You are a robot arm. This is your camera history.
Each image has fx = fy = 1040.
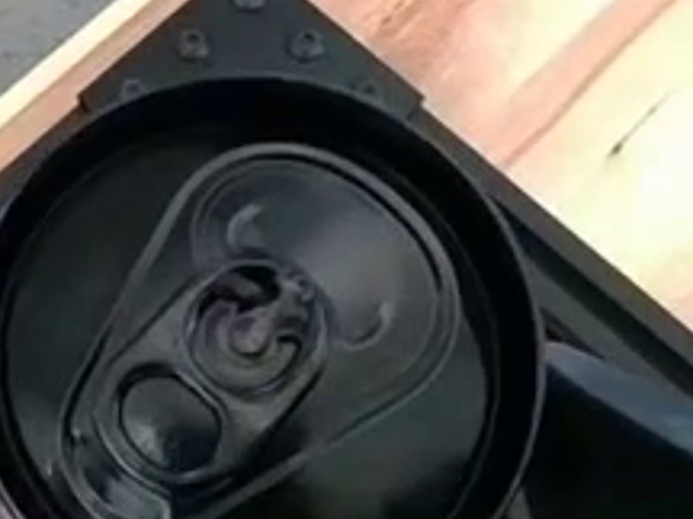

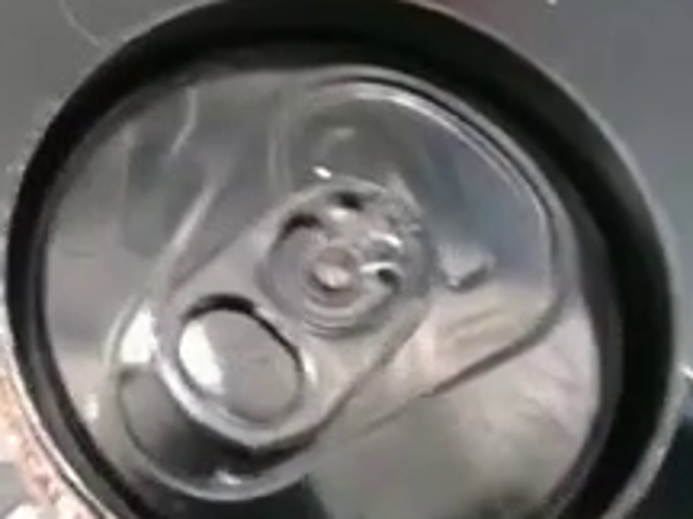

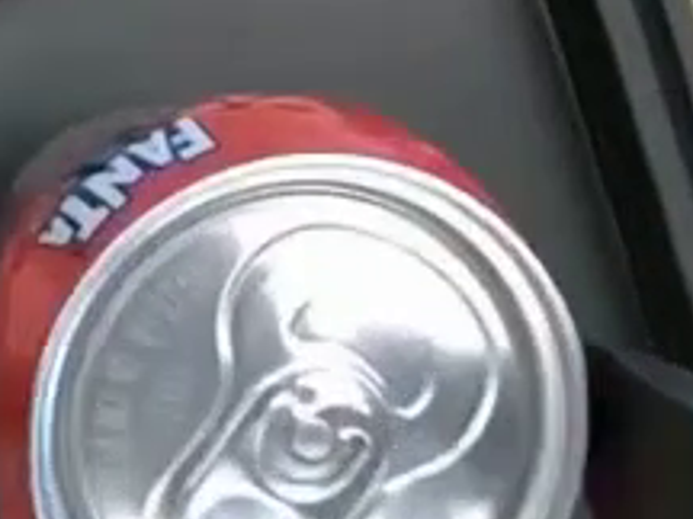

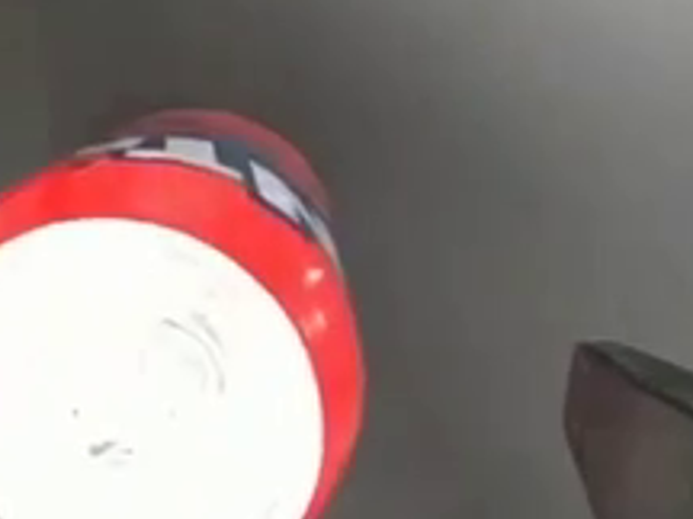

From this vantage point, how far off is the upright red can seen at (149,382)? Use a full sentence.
The camera is separated from the upright red can seen at (149,382) by 12.5 cm.
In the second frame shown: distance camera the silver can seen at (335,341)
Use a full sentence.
The estimated depth of the silver can seen at (335,341) from the camera is 8.1 cm.
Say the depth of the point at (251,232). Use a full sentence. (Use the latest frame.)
The depth of the point at (251,232) is 13.0 cm.
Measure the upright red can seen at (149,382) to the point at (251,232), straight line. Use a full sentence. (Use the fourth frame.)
The upright red can seen at (149,382) and the point at (251,232) sit about 2.2 cm from each other.
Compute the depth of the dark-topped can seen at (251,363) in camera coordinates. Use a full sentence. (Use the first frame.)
The range from the camera to the dark-topped can seen at (251,363) is 9.9 cm.
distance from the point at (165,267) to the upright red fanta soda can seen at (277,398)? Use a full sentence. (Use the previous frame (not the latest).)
From the point at (165,267) to the upright red fanta soda can seen at (277,398) it is 1.6 cm.
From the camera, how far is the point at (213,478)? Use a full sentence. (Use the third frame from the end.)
The camera sees the point at (213,478) at a depth of 7.7 cm.
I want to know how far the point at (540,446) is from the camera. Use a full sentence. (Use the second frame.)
The point at (540,446) is at a depth of 8.4 cm.
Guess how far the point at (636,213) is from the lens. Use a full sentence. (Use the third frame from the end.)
The scene depth at the point at (636,213) is 9.1 cm.
